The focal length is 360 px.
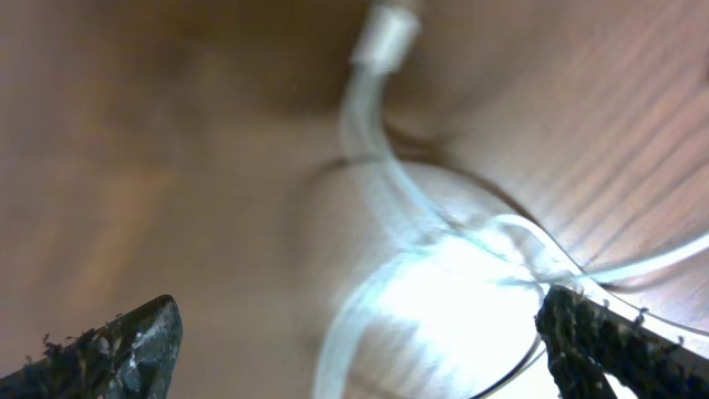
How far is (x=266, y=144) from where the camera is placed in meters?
0.126

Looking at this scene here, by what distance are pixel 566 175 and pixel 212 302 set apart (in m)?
0.146

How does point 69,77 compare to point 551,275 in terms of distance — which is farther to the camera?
point 551,275

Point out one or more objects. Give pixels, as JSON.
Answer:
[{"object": "blurred white cable", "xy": [382, 211]}]

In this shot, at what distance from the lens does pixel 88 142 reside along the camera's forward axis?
0.417 feet

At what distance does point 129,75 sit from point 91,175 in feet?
0.135

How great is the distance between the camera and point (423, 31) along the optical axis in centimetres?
11.2

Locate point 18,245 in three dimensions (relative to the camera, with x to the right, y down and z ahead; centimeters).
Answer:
(-13.3, 1.9, 14.3)

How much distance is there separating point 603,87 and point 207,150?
0.135 meters

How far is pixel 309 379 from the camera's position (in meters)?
0.163

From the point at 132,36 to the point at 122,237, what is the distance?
0.075m

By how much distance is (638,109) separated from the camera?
4.64 inches

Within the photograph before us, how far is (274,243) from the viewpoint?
0.457 ft

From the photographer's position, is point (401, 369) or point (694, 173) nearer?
point (694, 173)

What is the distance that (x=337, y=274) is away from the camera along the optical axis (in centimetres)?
14.3

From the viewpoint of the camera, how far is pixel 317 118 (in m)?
0.122

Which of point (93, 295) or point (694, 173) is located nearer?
point (694, 173)

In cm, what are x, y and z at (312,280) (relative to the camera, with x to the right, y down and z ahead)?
(-1.5, 3.3, 14.5)
